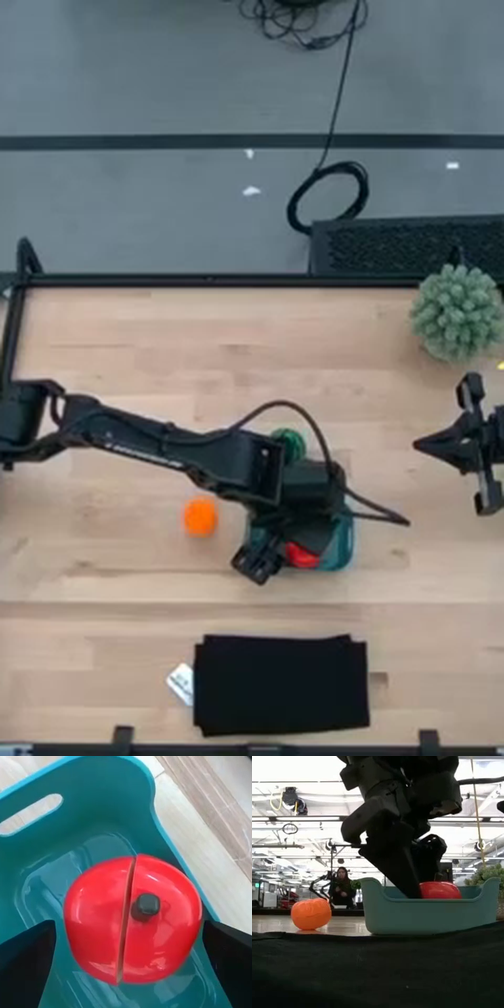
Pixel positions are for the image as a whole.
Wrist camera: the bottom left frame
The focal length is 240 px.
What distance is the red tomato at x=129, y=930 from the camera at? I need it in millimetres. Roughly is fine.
approximately 88 mm

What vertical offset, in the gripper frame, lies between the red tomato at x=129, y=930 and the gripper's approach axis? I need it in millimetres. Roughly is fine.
up by 12 mm

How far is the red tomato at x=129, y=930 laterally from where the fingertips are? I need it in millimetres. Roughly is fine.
left by 3 mm

